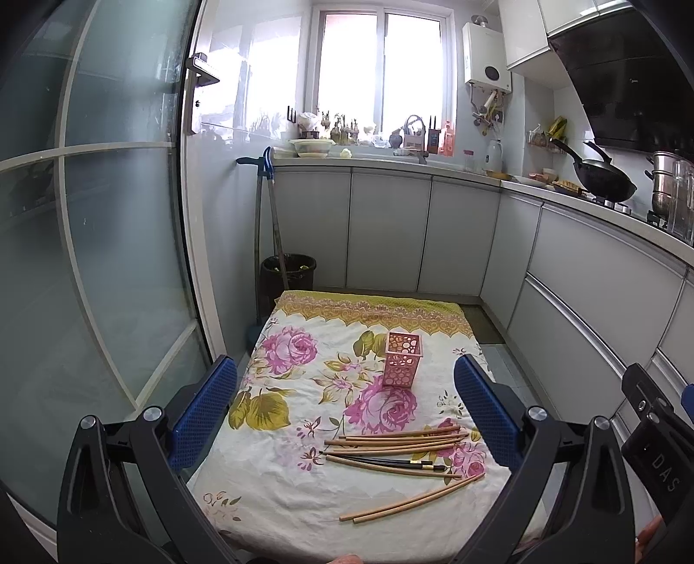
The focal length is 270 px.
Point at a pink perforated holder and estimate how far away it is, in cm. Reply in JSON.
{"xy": [401, 359], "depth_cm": 52.9}
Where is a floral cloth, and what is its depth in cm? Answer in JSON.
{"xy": [277, 473], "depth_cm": 35.1}
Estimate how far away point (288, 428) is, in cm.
44.2
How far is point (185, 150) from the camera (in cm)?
39.1
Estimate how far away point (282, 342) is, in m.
0.677
